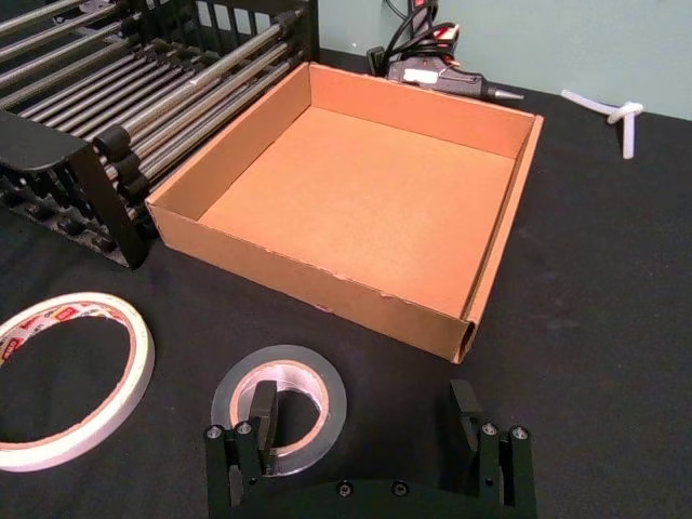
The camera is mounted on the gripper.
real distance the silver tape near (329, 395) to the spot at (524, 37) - 36.6 cm.
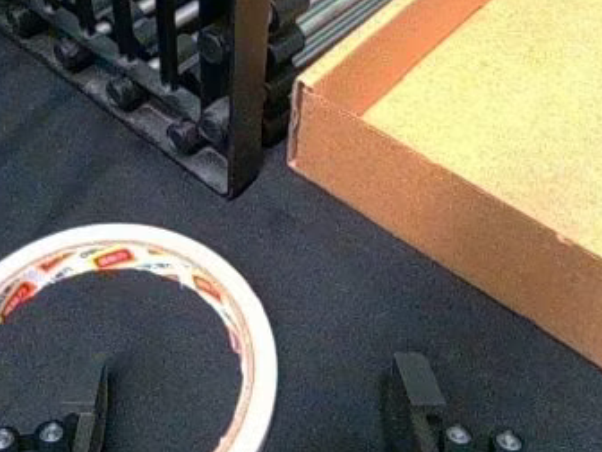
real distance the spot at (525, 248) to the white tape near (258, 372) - 7.9 cm.
